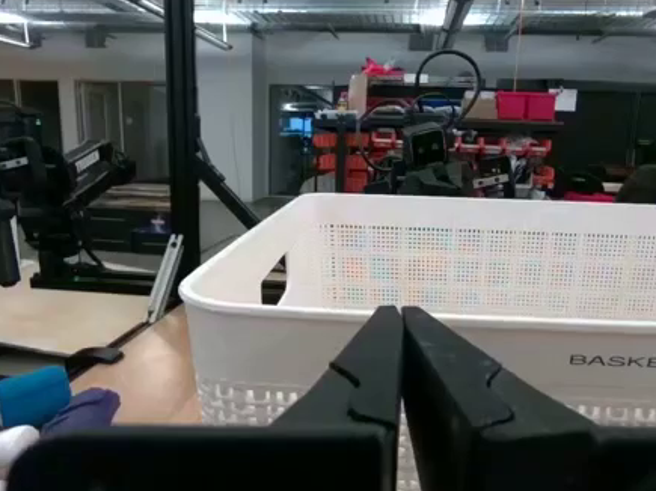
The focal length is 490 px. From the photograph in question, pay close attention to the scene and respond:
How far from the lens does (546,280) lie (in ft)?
1.304

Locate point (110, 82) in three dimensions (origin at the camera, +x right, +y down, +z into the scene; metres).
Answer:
(-2.170, -1.640, 4.945)

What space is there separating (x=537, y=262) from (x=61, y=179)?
2.459 feet

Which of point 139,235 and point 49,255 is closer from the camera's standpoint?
point 49,255

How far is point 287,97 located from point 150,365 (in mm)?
4642

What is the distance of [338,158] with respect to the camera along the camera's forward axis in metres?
2.691

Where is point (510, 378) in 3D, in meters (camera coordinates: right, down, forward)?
(0.026, 0.019, 0.068)

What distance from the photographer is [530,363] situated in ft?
0.434

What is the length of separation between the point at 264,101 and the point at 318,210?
4.824 metres

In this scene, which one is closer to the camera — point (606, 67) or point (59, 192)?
point (59, 192)

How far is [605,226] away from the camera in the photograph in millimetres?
386

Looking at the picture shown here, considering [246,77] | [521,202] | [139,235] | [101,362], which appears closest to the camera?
[521,202]

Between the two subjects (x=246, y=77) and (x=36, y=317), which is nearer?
(x=36, y=317)

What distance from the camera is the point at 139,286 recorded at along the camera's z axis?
0.853m

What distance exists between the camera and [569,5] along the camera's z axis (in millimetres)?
3880

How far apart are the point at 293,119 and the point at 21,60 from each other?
8.906ft

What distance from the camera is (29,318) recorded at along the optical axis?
0.731 metres

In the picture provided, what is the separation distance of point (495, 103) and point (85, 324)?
1.905m

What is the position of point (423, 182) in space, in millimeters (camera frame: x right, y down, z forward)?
(112, -73, 568)

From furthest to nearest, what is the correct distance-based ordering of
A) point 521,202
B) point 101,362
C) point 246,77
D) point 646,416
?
point 246,77
point 101,362
point 521,202
point 646,416

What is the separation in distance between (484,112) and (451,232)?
1896 mm

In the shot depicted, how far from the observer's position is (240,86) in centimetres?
494.6

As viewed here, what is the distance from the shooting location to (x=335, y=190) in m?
2.752
